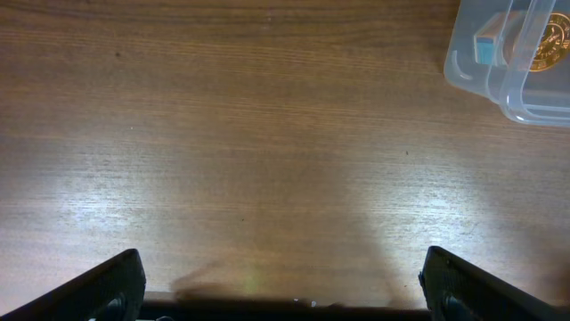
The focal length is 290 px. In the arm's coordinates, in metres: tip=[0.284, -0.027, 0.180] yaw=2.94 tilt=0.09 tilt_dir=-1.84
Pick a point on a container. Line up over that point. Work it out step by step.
Container: pixel (508, 62)
Spot straight below the gripper: (284, 124)
Error right in the picture ≈ 0.128 m
Error up in the picture ≈ 0.061 m
Picture right, in the arm's axes = (cos(yaw), sin(yaw)) = (cos(2.94), sin(2.94)) = (-0.980, 0.200)
Picture up, in the arm's axes = (-sin(yaw), cos(yaw)) = (-0.200, -0.980)
Move = error right · picture right + error up · picture up = 0.128 · (-0.980, 0.200) + 0.061 · (-0.200, -0.980) = (-0.138, -0.034) m
Goal = tip + move = (0.284, -0.027) + (-0.138, -0.034) = (0.146, -0.061) m
Length of the move = √((-0.138)² + (-0.034)²) = 0.142 m
Lined up to begin with (within 0.02 m)? 0.142 ≥ 0.02, so no
